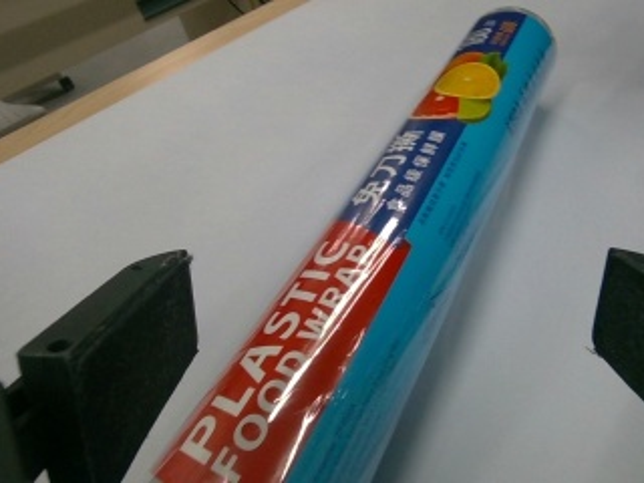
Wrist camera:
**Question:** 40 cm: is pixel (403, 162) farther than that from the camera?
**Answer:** No.

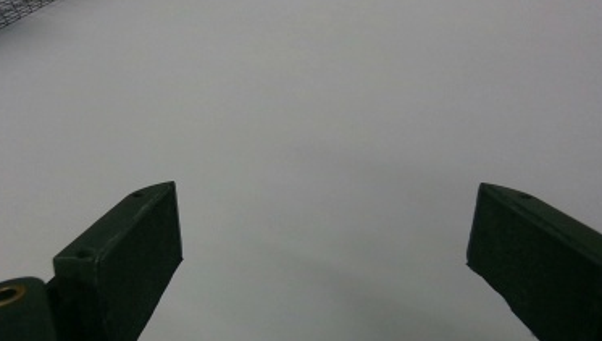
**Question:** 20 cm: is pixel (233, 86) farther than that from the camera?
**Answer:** Yes.

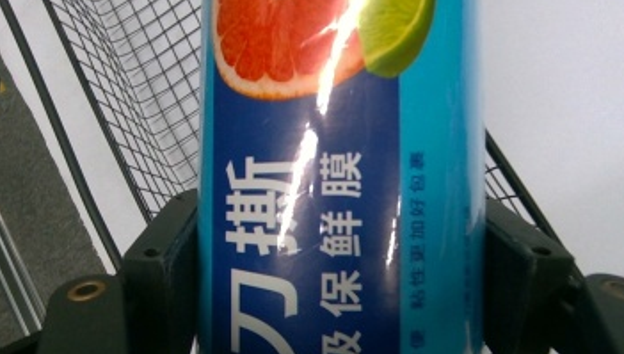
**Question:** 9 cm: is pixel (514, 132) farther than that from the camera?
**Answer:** Yes.

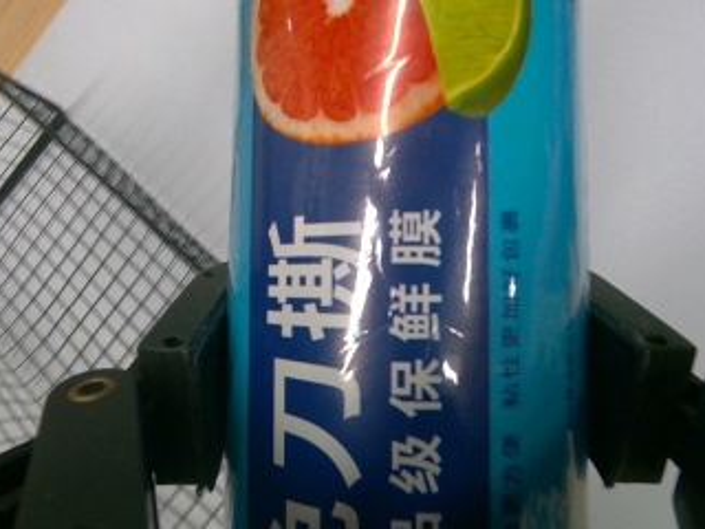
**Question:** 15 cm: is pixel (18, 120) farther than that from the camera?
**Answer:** Yes.

